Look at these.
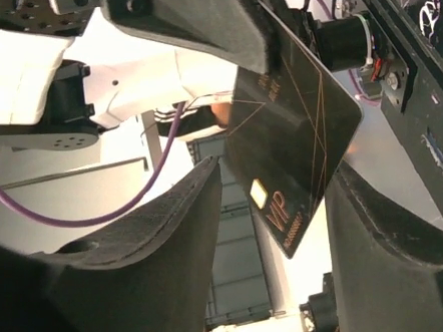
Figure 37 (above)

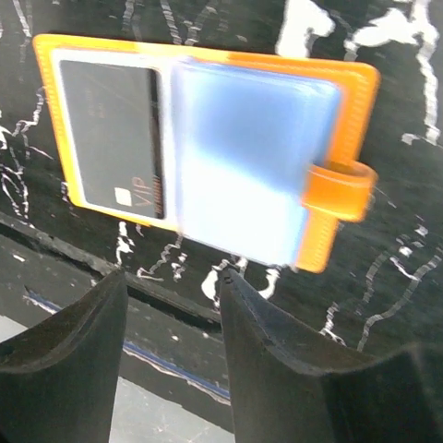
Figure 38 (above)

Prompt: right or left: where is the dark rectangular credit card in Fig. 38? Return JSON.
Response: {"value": "left"}

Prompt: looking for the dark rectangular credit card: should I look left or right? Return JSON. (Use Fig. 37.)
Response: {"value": "right"}

